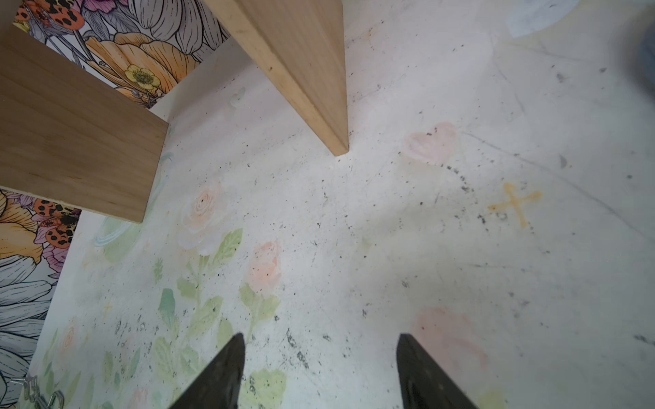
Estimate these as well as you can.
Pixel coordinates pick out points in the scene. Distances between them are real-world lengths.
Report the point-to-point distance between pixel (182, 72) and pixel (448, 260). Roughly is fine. 63 centimetres
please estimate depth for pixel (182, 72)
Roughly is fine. 51 centimetres
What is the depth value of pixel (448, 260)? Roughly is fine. 15 centimetres
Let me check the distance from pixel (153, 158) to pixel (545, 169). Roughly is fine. 54 centimetres
